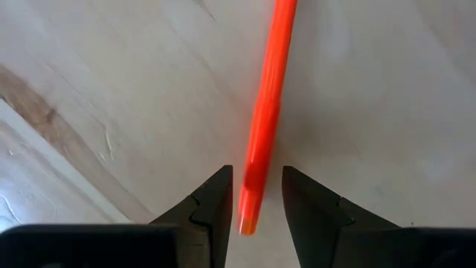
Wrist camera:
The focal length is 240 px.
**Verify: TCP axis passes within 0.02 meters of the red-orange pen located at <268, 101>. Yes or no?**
No.

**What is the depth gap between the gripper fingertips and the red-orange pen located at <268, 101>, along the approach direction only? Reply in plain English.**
Ignoring sideways offset, the red-orange pen located at <268, 101> is ahead of the fingertips along the tool axis by 0.8 centimeters.

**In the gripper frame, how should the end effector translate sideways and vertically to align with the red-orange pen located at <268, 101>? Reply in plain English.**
To line the gripper up with the red-orange pen located at <268, 101> in its own frame, it should move 0.3 centimeters to the right and 3.3 centimeters up.

